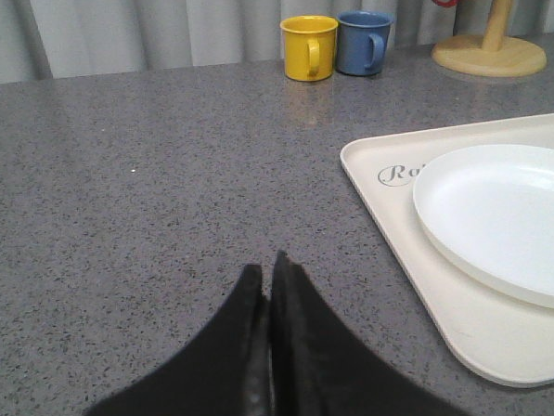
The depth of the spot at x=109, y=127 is 522 millimetres.
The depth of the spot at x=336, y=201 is 394 millimetres.
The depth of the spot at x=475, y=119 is 511 millimetres.
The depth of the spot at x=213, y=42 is 666 millimetres.
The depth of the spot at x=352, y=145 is 446 millimetres.
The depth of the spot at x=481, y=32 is 722 millimetres.
